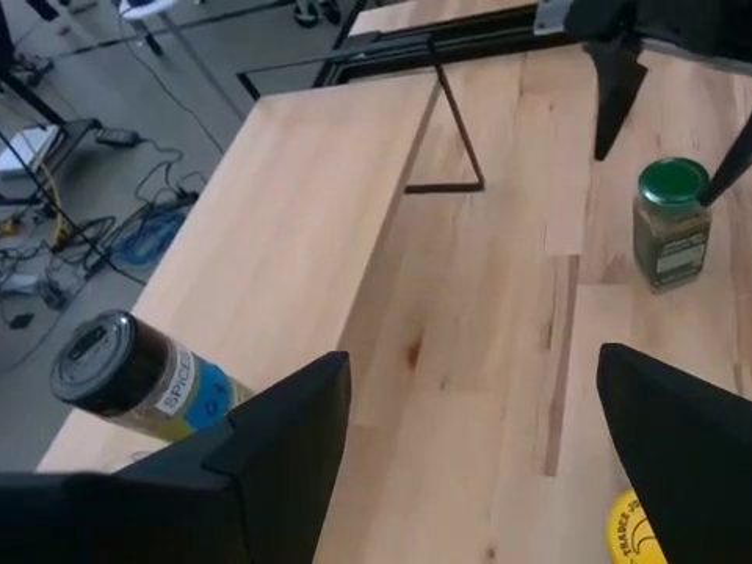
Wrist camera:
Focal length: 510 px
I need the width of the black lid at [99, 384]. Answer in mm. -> 38 mm
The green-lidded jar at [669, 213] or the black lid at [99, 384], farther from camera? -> the green-lidded jar
